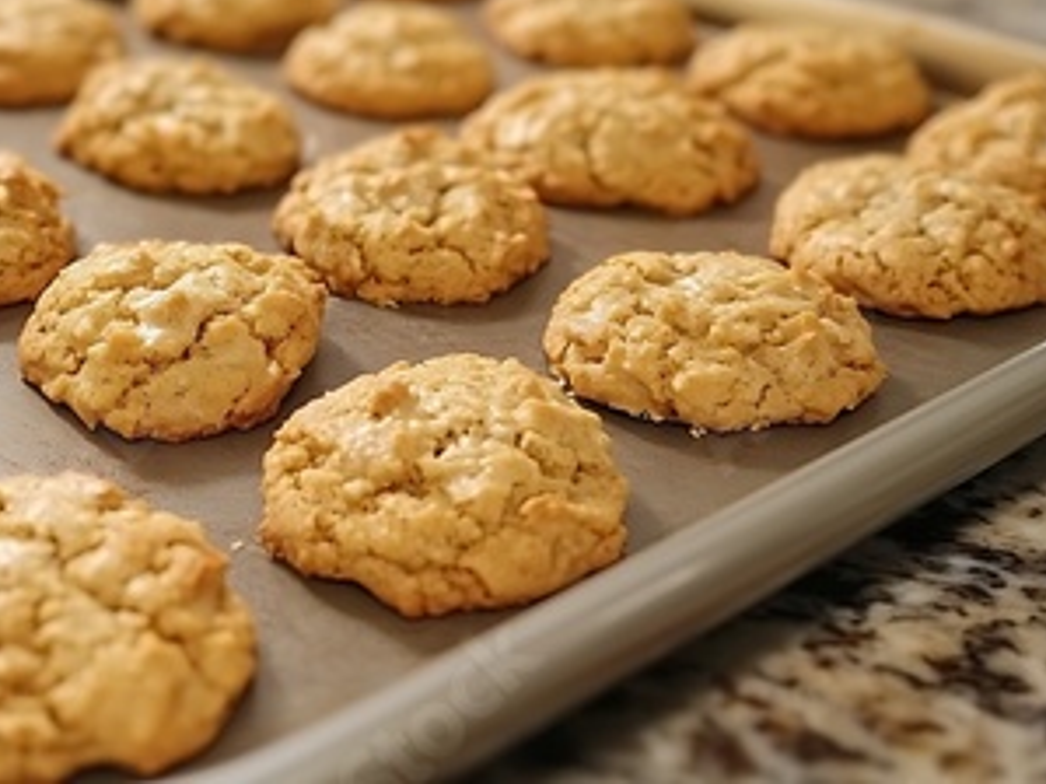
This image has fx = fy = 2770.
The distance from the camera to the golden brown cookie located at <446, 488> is 49.9 centimetres.
